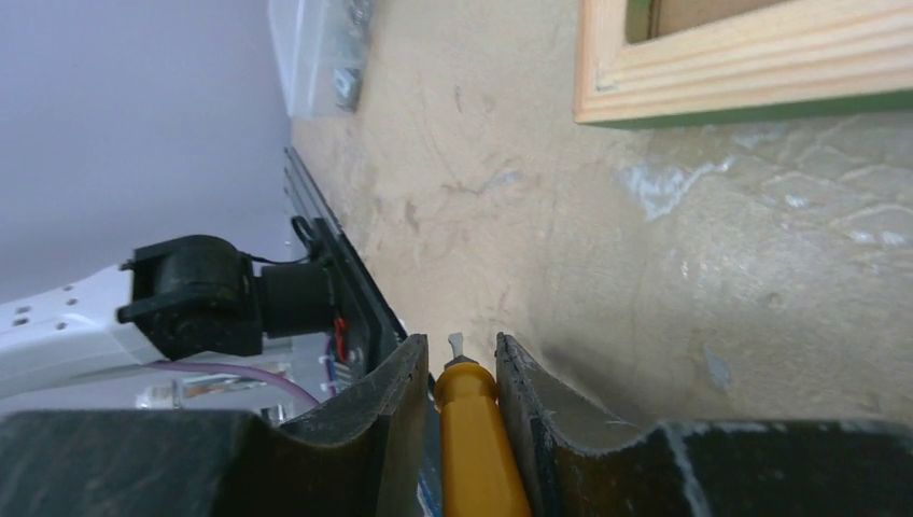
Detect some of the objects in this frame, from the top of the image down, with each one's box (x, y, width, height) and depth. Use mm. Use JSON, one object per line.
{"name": "clear plastic container", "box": [268, 0, 107, 117], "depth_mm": 286}
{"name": "wooden box", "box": [575, 0, 338, 128], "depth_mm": 95}

